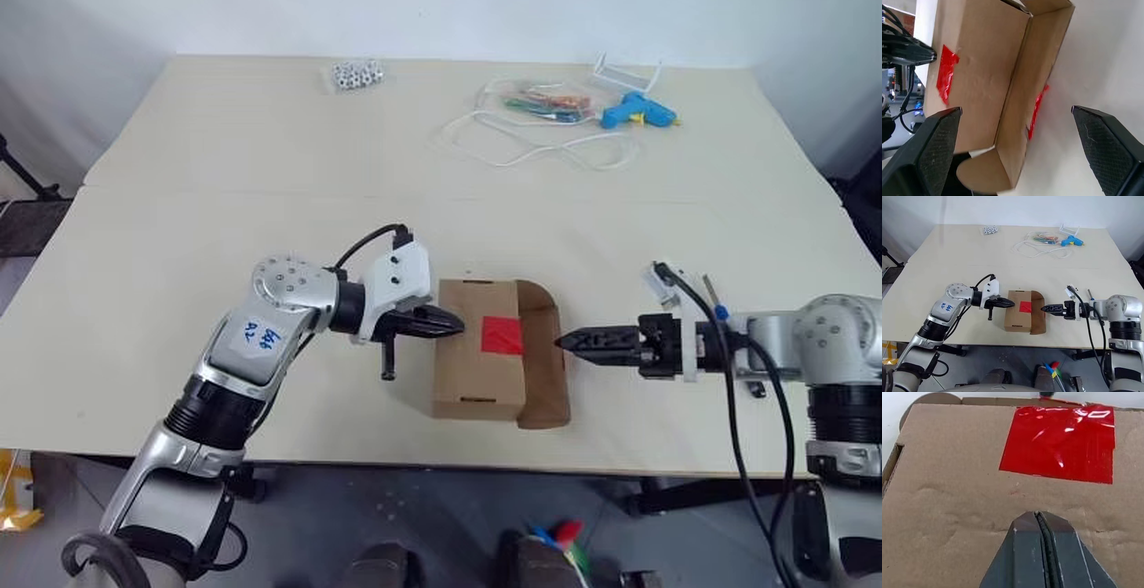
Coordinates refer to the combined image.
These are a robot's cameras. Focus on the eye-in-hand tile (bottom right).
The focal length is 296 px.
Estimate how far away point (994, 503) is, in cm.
10.8
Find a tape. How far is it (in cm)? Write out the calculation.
Location: (1062, 443)
Edges: (1008, 434), (1115, 445)
Size in pixels = sqrt((1115 - 1008)^2 + (445 - 434)^2) = 108 px
Physical size: about 4.4 cm
Depth = focal length * physical size / size in pixels = 296 * 4.4 / 108 = 12.1 cm
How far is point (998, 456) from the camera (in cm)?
11.9
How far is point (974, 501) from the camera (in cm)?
10.9
